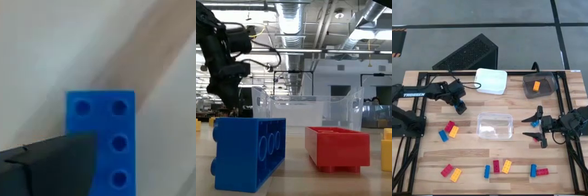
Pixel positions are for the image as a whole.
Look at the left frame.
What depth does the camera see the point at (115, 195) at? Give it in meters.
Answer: 0.136 m.
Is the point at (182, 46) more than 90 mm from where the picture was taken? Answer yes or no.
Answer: Yes.
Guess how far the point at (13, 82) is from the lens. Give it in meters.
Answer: 0.169 m.
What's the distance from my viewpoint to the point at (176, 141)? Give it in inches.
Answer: 6.6 in.
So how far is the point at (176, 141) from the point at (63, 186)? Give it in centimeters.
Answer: 10.4 cm.
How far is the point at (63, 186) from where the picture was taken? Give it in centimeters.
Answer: 7.8 cm.
